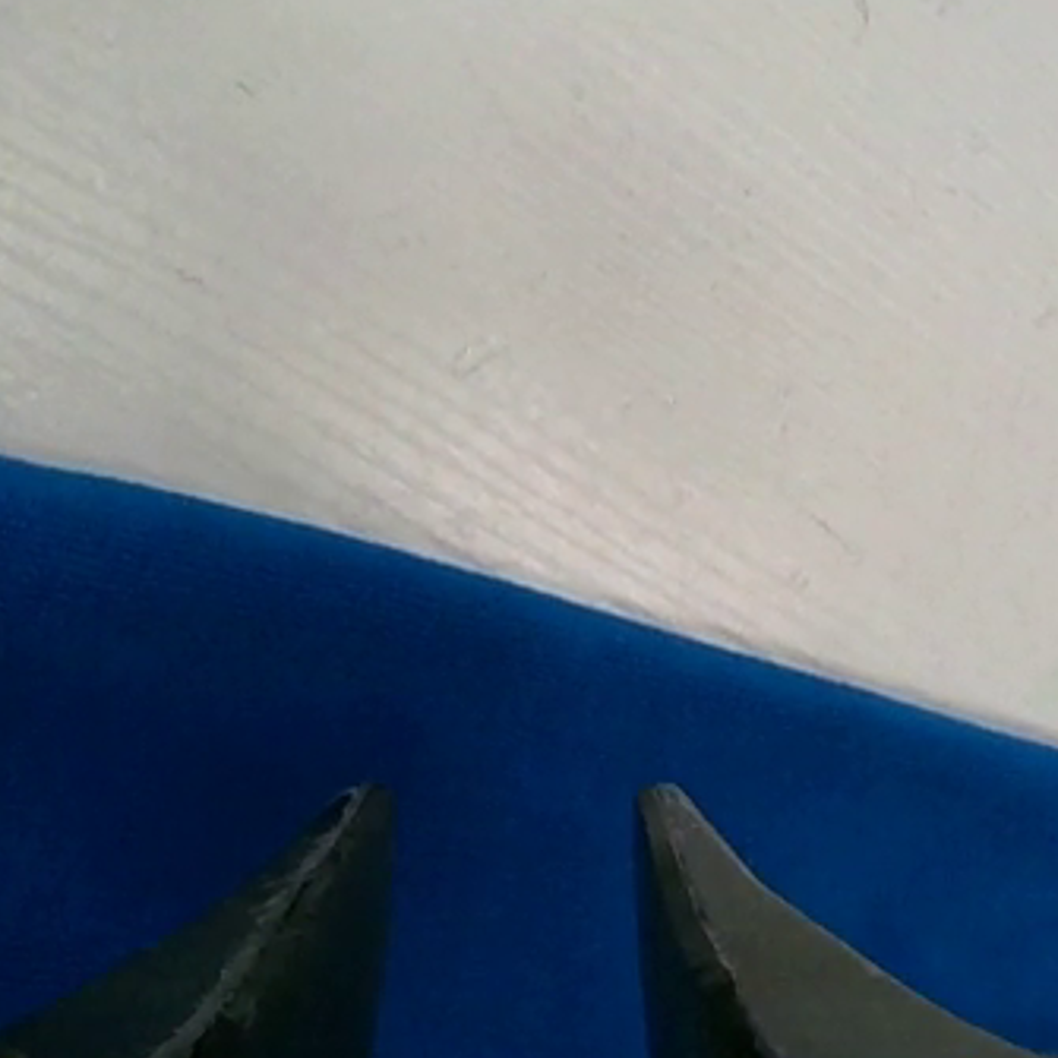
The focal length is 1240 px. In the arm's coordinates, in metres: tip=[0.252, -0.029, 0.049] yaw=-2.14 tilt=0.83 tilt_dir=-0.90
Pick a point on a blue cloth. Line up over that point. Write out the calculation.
Blue cloth: at (17, 705)
Where the gripper would land: (438, 752)
Gap right in the image ≈ -0.057 m
Gap up in the image ≈ 0.010 m
Image right, in the arm's axes = (cos(yaw), sin(yaw)) = (cos(-2.14), sin(-2.14)) = (-0.539, -0.842)
Image up, in the arm's axes = (-sin(yaw), cos(yaw)) = (0.842, -0.539)
Move = gap right × image right + gap up × image up = -0.057 × (-0.539, -0.842) + 0.010 × (0.842, -0.539) = (0.039, 0.043) m
Goal = tip + move = (0.252, -0.029) + (0.039, 0.043) = (0.291, 0.014) m
Distance to move = √(0.039² + 0.043²) = 0.058 m
Lined up already (within 0.02 m)? 0.058 ≥ 0.02, so no
